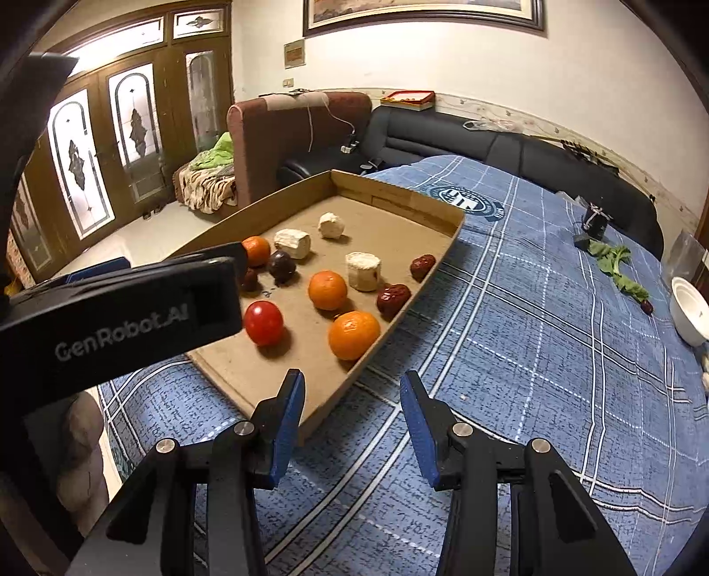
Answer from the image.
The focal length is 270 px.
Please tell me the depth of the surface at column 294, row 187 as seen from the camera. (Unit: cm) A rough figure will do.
I'd say 32 cm.
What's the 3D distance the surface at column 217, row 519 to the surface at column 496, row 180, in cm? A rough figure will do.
I get 70 cm.
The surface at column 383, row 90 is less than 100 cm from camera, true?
nope
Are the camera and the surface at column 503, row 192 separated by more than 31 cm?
yep
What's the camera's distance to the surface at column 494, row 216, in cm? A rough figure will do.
38 cm, roughly.
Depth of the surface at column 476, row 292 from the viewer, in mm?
244 mm or so.
